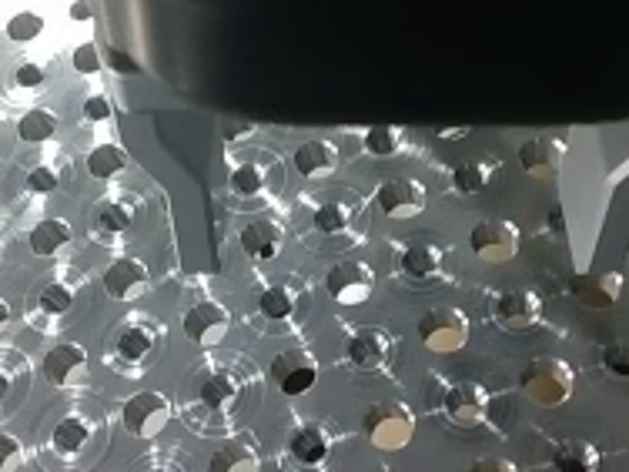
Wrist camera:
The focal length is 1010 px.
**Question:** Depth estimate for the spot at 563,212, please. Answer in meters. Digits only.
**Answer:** 0.169

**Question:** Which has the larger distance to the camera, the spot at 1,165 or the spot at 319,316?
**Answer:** spot at 1,165

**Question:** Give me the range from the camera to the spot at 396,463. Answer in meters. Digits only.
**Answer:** 0.172

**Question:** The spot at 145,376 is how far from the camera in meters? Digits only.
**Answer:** 0.188

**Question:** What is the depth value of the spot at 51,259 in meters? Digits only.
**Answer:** 0.203

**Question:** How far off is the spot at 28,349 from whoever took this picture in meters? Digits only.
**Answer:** 0.194

